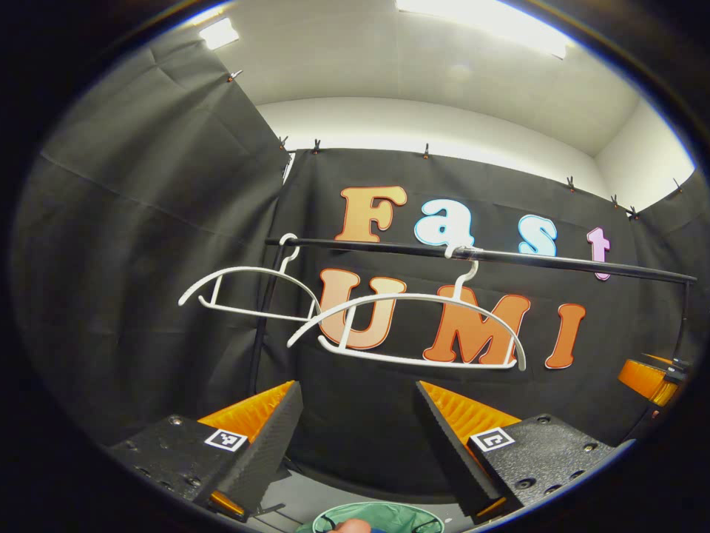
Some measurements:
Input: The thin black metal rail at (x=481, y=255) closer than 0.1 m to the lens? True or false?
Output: False
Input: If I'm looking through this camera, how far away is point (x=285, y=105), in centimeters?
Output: About 154.0 cm
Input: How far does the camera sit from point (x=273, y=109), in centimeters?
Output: About 153.6 cm
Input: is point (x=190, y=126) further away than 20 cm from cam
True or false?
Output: True
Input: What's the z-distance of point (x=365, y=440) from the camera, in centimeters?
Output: About 67.8 cm
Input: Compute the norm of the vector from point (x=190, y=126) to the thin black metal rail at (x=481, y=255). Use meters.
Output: About 0.840 m
